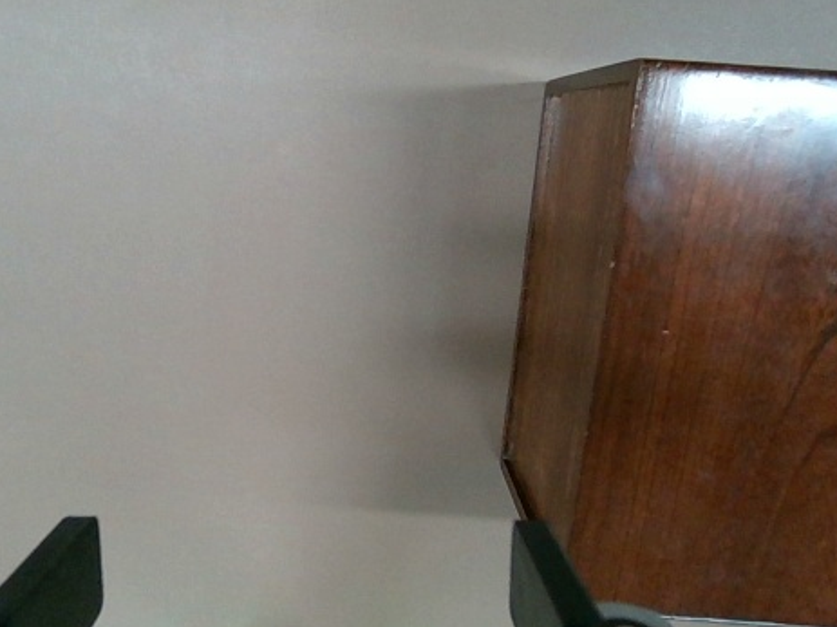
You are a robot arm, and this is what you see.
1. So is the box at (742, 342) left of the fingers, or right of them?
Right.
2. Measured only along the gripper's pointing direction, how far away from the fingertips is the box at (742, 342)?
~247 mm.
